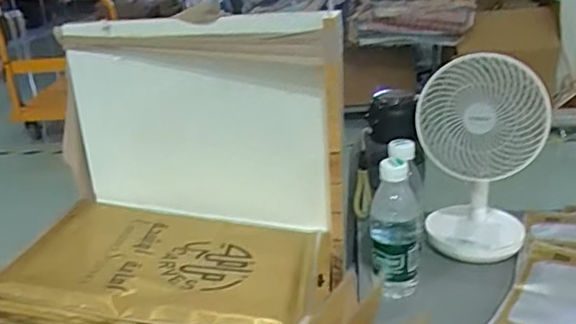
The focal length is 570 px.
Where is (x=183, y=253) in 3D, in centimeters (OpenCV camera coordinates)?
(-13.0, 11.4, 71.0)

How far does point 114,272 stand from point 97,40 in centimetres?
29.1

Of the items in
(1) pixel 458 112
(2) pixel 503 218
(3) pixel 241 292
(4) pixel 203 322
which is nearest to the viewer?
(4) pixel 203 322

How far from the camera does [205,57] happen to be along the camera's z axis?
69.2 cm

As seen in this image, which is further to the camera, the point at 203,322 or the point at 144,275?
the point at 144,275

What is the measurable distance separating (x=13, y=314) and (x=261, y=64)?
385 millimetres

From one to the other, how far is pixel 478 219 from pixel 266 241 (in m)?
0.323

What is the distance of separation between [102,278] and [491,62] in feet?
1.757

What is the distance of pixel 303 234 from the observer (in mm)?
771

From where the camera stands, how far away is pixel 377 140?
2.571 feet

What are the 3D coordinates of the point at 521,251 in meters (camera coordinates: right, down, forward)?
(0.316, 0.121, 0.772)

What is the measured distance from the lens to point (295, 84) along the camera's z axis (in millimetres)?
696

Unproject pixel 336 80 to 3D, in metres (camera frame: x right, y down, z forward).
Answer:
(0.054, -0.091, 0.637)

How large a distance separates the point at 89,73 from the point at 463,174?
1.688ft

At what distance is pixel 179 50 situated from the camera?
27.37 inches

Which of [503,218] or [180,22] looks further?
[503,218]

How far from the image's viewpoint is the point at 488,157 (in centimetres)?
73.6

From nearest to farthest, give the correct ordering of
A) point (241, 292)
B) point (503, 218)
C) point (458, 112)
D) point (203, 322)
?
point (203, 322) → point (241, 292) → point (458, 112) → point (503, 218)

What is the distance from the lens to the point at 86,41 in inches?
28.57

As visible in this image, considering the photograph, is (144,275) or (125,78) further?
(125,78)

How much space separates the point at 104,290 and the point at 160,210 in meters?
0.211

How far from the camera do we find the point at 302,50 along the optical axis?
0.651 meters

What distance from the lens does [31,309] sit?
0.590 m
